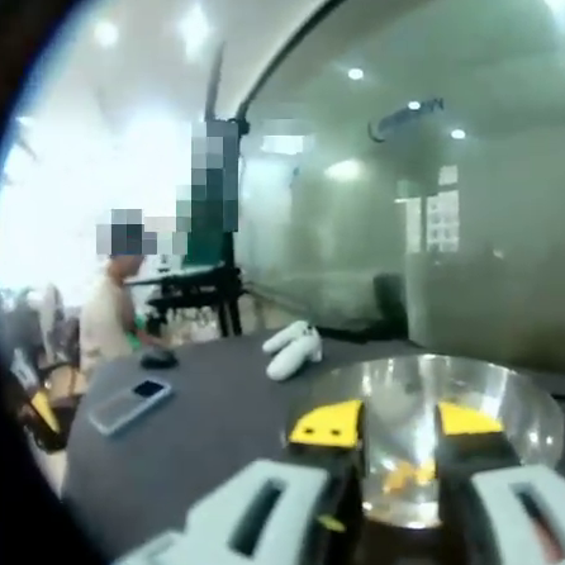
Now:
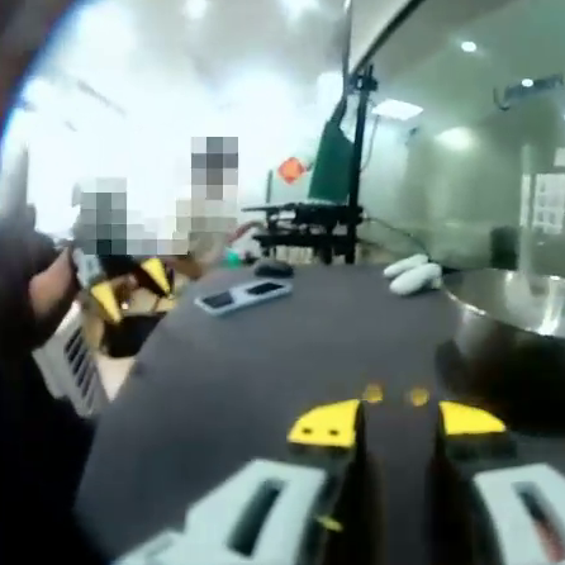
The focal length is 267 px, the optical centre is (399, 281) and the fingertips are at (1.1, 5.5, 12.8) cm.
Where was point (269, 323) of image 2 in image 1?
[158, 432]
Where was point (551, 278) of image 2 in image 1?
[428, 364]
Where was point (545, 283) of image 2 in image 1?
[420, 376]
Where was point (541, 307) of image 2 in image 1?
[420, 403]
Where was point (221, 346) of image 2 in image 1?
[118, 471]
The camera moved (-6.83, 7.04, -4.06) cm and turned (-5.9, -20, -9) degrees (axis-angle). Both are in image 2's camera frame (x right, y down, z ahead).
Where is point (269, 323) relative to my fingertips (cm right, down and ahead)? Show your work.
Same point in image 1: (158, 432)
Lens distortion: too large to triangulate
Depth by eye ≈ 31.6 cm
Right of the camera ≈ -17.0 cm
Down from the camera ≈ 5.6 cm
Offset = (right, down, depth) − fingertips = (-17.0, 5.6, 31.6) − (1.1, 5.5, 12.8) = (-18.1, 0.1, 18.8) cm
Between the fingers? no
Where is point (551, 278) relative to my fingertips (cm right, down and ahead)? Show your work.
Same point in image 1: (428, 364)
Lens distortion: significant, but it mostly cancels in the depth
With the camera's turn undone = (428, 364) rotated by (5.9, 20, 9) degrees = (515, 352)
Shift in y = 352 − 278 = 74 px
Pixels from centre = 352 − 281 = 71 px
Depth = (focal length × move down − pixels from centre × move ahead) / shift = (267 × 7.04 − 71 × (-4.06)) / 74 = (1879.68 − (-288.26)) / 74 = 2167.94 / 74 = 29.3 cm
Right of the camera ≈ 18.8 cm
Down from the camera ≈ -0.4 cm
Offset = (right, down, depth) − fingertips = (18.8, -0.4, 29.3) − (1.1, 5.5, 12.8) = (17.7, -5.9, 16.5) cm
Between the fingers? no
